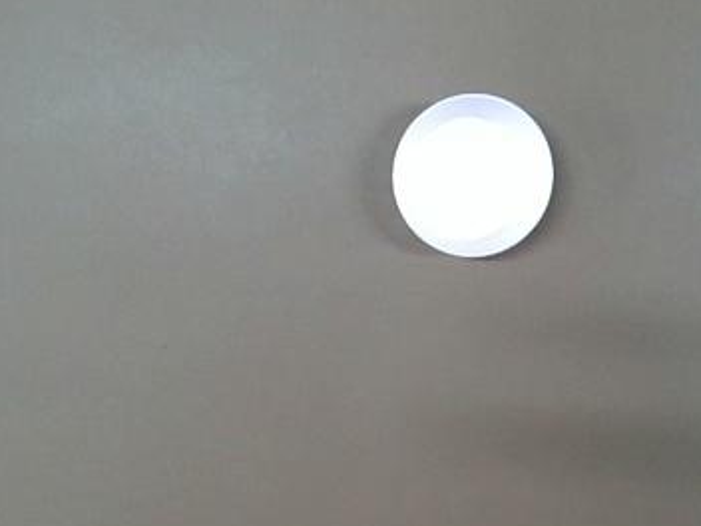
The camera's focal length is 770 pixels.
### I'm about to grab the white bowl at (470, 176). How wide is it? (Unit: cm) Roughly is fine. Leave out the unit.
13

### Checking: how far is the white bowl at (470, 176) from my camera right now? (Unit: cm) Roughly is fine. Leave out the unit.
61

